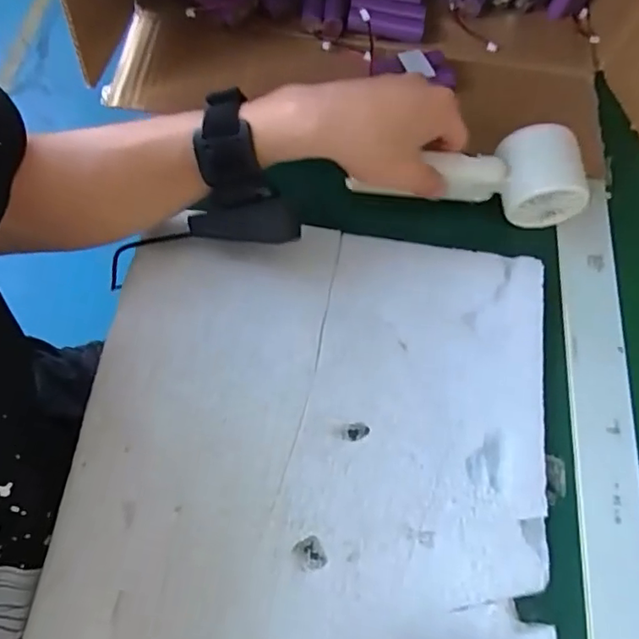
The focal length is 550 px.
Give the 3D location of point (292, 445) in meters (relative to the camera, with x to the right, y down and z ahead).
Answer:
(-0.018, 0.076, 0.338)

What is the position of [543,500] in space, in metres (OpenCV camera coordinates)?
(0.133, 0.108, 0.349)

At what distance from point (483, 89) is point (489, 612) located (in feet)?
1.281

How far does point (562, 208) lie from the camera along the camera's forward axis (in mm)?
408

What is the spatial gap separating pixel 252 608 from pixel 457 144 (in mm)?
313

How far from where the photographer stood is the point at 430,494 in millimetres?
341

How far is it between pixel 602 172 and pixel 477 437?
0.259m

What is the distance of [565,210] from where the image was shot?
16.19 inches

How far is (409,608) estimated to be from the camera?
12.31 inches

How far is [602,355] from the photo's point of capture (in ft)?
1.307

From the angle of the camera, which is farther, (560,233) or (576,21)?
(576,21)

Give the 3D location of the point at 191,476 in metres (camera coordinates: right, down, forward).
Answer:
(-0.075, 0.091, 0.320)

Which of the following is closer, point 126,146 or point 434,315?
point 126,146

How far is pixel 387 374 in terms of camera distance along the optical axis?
1.200ft

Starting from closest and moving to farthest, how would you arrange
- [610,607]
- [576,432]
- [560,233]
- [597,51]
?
[610,607]
[576,432]
[560,233]
[597,51]

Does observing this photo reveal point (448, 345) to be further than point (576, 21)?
No

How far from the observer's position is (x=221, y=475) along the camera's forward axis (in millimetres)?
323

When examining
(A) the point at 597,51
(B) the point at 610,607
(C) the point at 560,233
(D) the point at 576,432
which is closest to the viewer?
(B) the point at 610,607

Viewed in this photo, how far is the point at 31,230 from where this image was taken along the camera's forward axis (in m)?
0.337

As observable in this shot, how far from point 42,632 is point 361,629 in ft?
0.550

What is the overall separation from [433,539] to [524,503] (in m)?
0.061

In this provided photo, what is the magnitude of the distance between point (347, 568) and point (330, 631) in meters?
0.033

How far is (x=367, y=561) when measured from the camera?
320 mm
